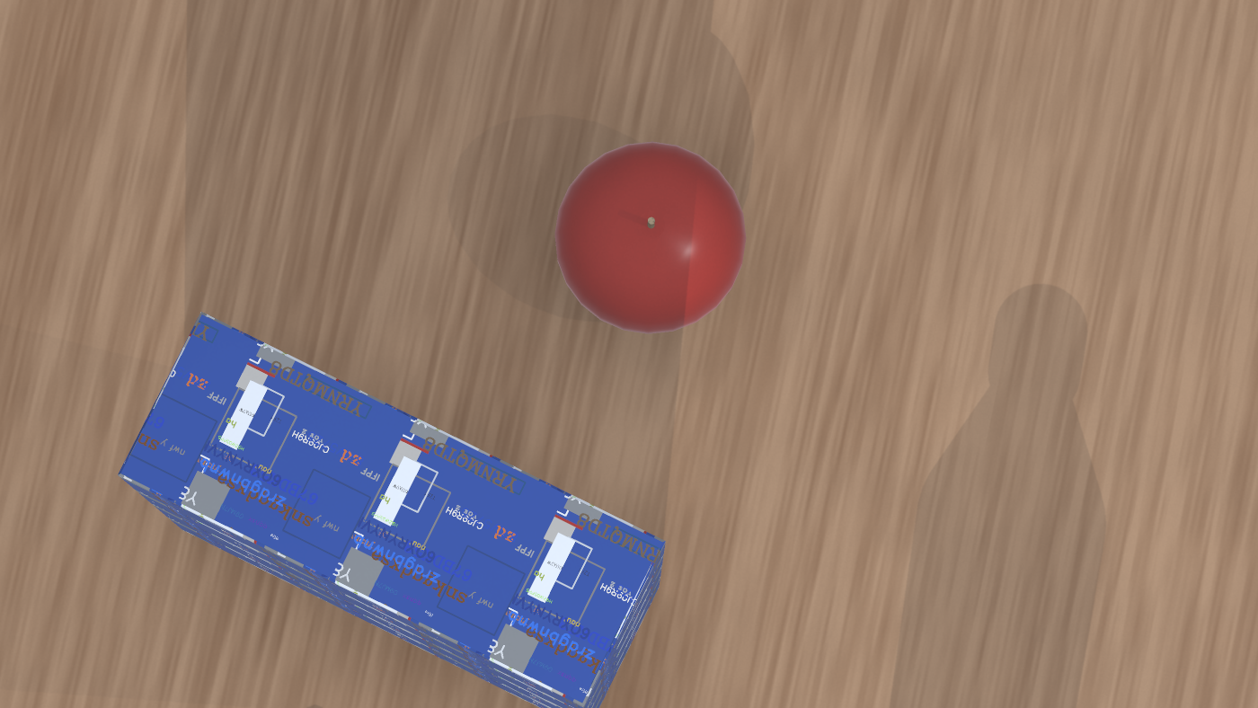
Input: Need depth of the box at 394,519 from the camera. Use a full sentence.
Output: By my estimate, the box at 394,519 is 1.43 meters from the camera.
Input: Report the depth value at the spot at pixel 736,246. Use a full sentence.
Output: From the lens, the spot at pixel 736,246 is about 1.62 meters away.
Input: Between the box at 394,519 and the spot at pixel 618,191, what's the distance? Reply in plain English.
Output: Straight-line distance, the box at 394,519 to the spot at pixel 618,191: 0.22 meters.
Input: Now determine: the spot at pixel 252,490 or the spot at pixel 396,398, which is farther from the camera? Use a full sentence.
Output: Between the spot at pixel 252,490 and the spot at pixel 396,398, the one lying at greater depth is the spot at pixel 396,398.
